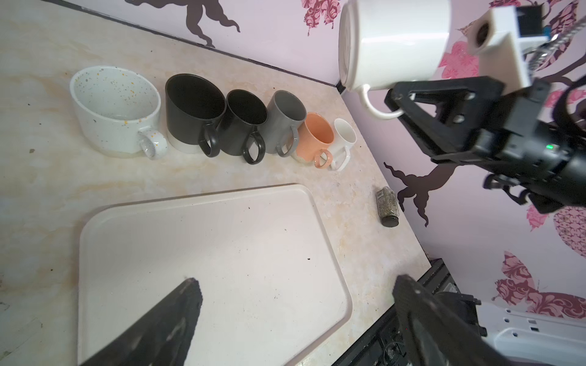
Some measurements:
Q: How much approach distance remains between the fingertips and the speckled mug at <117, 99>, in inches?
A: 10.7 in from the fingertips.
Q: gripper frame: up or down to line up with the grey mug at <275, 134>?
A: Shift down.
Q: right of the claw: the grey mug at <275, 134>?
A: no
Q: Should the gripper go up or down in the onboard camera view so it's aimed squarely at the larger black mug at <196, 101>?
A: Up.
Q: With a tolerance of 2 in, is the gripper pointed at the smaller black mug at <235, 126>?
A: no
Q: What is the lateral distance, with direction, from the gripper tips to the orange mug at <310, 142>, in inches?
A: Maybe 1.4 in to the right.
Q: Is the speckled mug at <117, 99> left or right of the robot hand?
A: Confirmed: left.
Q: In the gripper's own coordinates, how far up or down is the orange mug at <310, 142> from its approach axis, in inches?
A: It's 2.4 in down.
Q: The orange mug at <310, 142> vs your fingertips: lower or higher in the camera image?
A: The orange mug at <310, 142> is higher in the camera image.
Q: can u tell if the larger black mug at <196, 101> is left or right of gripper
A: Going by the photo, left.
